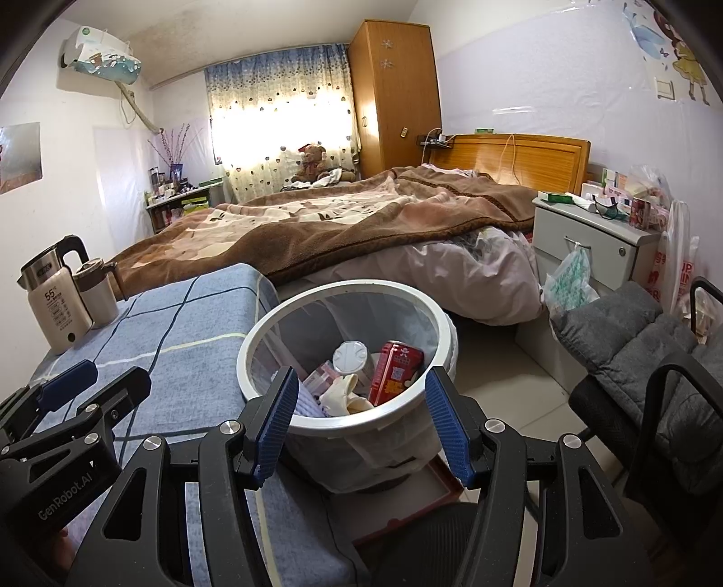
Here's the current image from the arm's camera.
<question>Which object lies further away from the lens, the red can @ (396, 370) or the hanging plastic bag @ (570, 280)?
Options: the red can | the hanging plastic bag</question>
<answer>the hanging plastic bag</answer>
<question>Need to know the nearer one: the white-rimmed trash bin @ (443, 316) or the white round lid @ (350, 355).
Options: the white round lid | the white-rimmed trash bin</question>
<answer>the white-rimmed trash bin</answer>
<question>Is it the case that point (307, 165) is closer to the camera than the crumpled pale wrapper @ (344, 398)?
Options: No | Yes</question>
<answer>No</answer>
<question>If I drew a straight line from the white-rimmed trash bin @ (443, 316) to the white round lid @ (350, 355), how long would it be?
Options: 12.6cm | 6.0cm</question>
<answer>12.6cm</answer>
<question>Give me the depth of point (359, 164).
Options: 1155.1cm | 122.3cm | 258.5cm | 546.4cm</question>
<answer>258.5cm</answer>
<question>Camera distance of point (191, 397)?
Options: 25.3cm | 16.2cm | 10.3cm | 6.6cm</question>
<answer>25.3cm</answer>
